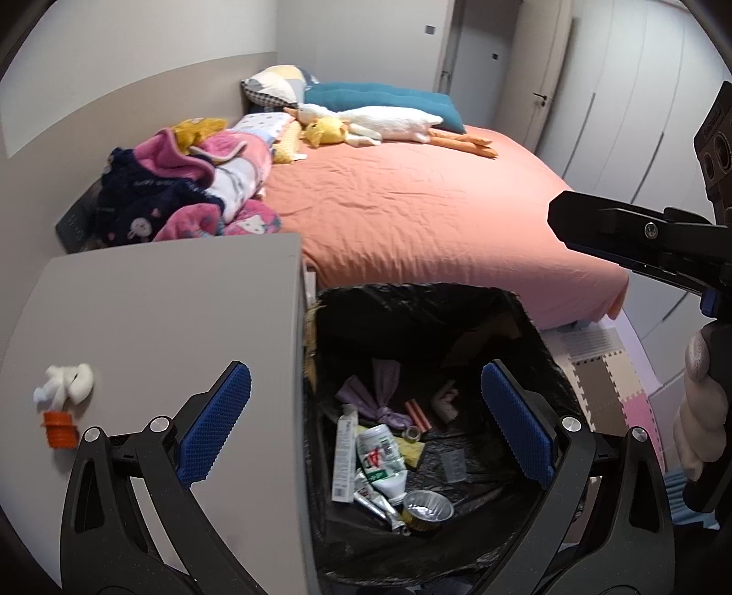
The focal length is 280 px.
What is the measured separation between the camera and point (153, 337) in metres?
0.209

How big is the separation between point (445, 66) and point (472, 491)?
439.8 centimetres

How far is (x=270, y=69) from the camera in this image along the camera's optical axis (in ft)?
4.395

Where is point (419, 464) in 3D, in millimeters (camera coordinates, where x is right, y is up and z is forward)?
(88, -295, 406)

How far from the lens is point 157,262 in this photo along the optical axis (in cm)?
26.9

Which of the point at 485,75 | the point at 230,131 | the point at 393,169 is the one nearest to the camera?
the point at 230,131

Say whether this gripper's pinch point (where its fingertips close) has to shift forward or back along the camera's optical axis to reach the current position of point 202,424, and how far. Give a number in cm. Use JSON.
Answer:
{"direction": "back", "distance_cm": 6.0}

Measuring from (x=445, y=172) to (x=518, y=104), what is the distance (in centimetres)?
211.7

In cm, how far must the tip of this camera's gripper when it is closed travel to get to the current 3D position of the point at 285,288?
15.9

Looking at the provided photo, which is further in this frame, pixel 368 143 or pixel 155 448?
pixel 368 143

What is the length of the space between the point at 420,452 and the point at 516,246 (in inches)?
29.04

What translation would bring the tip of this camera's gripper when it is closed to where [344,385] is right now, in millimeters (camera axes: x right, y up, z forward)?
(-38, -125, 323)

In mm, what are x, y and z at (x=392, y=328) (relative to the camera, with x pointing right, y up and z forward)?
(39, -59, 432)

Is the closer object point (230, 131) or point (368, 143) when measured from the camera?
point (230, 131)

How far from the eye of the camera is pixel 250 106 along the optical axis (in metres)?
1.383

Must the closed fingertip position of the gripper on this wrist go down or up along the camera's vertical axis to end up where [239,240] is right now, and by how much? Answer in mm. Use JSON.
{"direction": "up", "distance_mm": 93}

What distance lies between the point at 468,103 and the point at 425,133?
293.0 centimetres

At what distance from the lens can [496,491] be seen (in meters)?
0.355

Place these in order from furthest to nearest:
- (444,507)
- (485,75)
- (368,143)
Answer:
(485,75) → (368,143) → (444,507)

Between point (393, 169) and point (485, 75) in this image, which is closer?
point (393, 169)

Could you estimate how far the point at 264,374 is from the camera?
205 mm

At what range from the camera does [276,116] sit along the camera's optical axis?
4.047 ft

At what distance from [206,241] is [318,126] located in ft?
3.679

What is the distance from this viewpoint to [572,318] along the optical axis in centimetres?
108.9

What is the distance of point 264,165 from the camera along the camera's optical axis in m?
0.801

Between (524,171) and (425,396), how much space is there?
1.406 m

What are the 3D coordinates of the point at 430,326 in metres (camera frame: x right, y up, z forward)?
(0.099, -0.056, 0.429)
